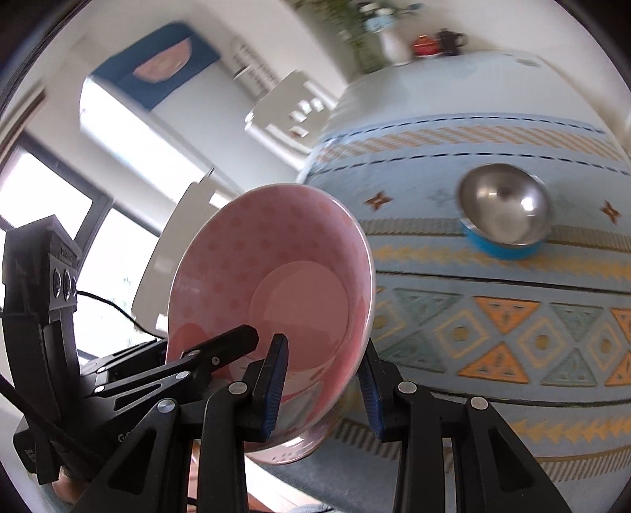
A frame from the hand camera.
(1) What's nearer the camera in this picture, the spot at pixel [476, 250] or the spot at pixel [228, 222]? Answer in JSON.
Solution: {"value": "spot at pixel [228, 222]"}
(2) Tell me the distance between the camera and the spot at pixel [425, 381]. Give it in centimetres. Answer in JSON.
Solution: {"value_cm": 22.2}
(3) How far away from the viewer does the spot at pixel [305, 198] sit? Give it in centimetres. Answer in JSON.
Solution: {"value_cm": 14.0}
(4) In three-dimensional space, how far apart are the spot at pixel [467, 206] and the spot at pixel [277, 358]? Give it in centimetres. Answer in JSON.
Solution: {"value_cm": 24.7}
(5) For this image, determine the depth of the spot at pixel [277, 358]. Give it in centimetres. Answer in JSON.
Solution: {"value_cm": 10.0}
